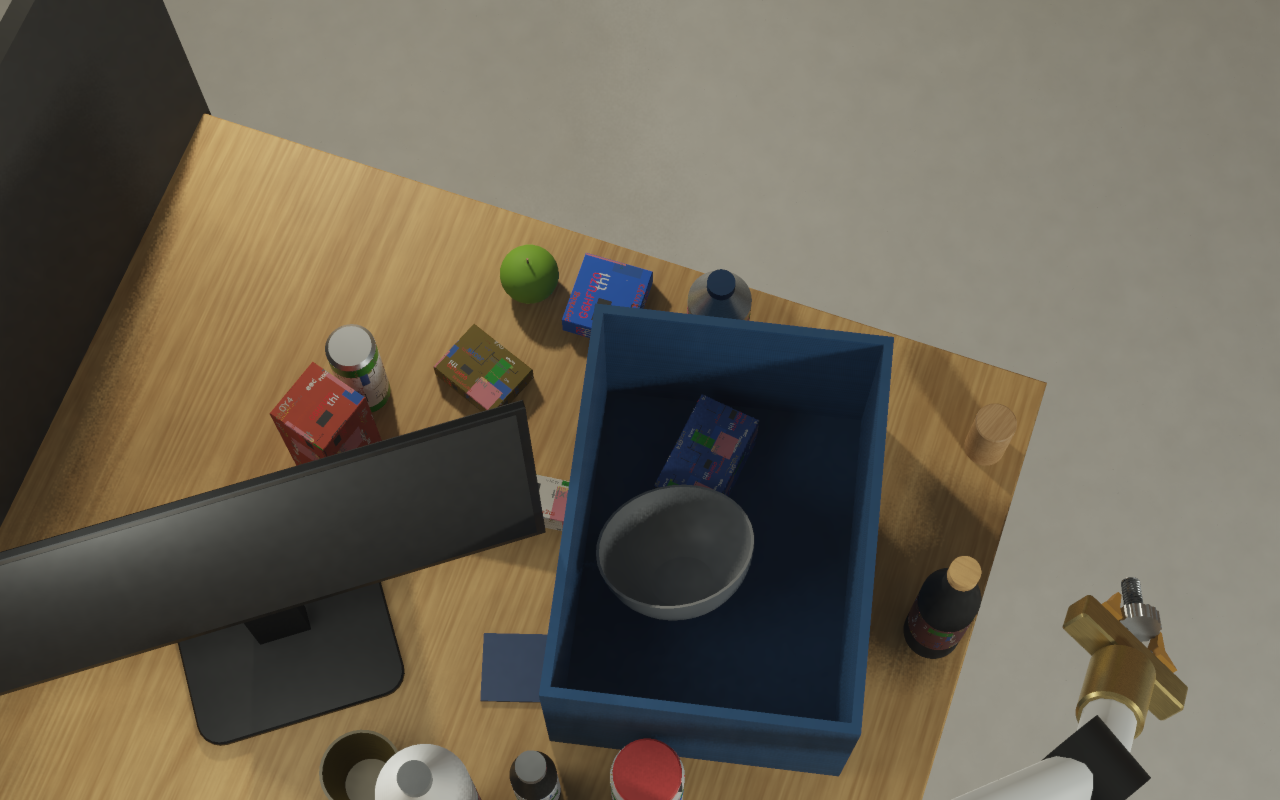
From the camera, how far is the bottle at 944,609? 1.90 meters.
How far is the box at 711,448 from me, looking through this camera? 2.05 meters.
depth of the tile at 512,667 2.04 meters.
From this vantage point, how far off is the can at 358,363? 2.02 meters.
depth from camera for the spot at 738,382 2.08 meters.
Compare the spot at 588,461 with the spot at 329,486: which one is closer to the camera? The spot at 329,486.
